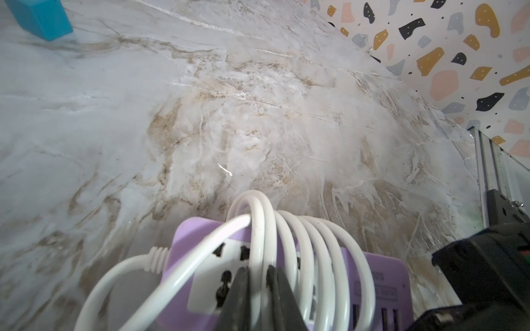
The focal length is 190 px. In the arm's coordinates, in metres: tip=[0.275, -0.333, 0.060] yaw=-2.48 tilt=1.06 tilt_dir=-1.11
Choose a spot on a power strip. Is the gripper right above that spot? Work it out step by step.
Power strip: pixel (192, 312)
Where the gripper would land: (261, 277)
Gap right in the picture ≈ -0.032 m
Gap up in the picture ≈ -0.013 m
Picture right, in the arm's axes = (cos(yaw), sin(yaw)) = (cos(-2.48), sin(-2.48)) = (-0.789, -0.614)
Picture up, in the arm's axes = (-sin(yaw), cos(yaw)) = (0.614, -0.789)
Move = gap right * picture right + gap up * picture up = -0.032 * (-0.789, -0.614) + (-0.013) * (0.614, -0.789) = (0.017, 0.030) m
Target = tip + move = (0.275, -0.333) + (0.017, 0.030) = (0.292, -0.303) m
Length of the move = sqrt(0.017^2 + 0.030^2) = 0.034 m
Lined up (within 0.02 m)? 0.034 >= 0.02, so no
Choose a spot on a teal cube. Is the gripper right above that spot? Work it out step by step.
Teal cube: pixel (41, 16)
Where the gripper would land: (261, 277)
Gap right in the picture ≈ -0.200 m
Gap up in the picture ≈ 0.197 m
Picture right, in the arm's axes = (cos(yaw), sin(yaw)) = (cos(-2.48), sin(-2.48)) = (-0.789, -0.614)
Picture up, in the arm's axes = (-sin(yaw), cos(yaw)) = (0.614, -0.789)
Move = gap right * picture right + gap up * picture up = -0.200 * (-0.789, -0.614) + 0.197 * (0.614, -0.789) = (0.279, -0.033) m
Target = tip + move = (0.275, -0.333) + (0.279, -0.033) = (0.554, -0.366) m
Length of the move = sqrt(0.279^2 + (-0.033)^2) = 0.281 m
Lined up (within 0.02 m)? 0.281 >= 0.02, so no
